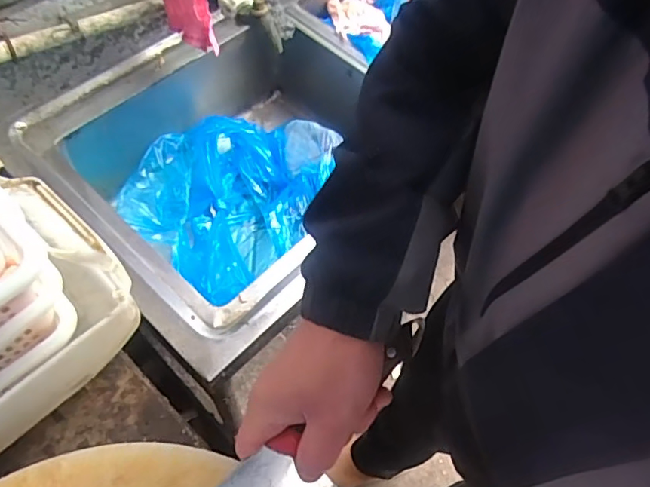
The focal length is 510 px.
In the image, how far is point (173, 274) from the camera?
71.2cm

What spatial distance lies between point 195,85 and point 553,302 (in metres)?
0.932

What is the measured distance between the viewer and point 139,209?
0.983m

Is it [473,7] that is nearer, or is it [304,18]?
[473,7]

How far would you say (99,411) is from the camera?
53.6 cm

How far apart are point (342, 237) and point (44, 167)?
2.120ft

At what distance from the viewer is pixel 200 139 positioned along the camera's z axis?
1003mm

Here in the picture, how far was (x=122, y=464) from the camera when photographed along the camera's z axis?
40.4 cm

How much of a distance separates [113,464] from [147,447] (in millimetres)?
27

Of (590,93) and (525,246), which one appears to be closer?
(590,93)

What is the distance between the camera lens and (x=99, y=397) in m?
0.543

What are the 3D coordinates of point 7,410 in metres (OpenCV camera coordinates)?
(-0.268, 0.141, 0.432)

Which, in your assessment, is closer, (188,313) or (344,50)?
(188,313)

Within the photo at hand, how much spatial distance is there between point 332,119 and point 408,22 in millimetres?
990

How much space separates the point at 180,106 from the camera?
1034 mm

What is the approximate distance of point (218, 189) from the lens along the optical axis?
99.0cm

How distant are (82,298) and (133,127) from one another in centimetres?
46.8

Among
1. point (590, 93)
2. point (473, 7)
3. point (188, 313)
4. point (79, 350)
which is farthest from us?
point (188, 313)

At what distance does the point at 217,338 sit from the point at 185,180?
1.426ft

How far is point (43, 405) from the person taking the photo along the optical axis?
464 millimetres

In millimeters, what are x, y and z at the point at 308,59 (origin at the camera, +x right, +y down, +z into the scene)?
(-38, -427, 1183)

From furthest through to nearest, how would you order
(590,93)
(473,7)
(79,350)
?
(79,350), (473,7), (590,93)

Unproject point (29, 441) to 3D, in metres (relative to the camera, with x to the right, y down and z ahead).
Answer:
(-0.297, 0.199, 0.515)
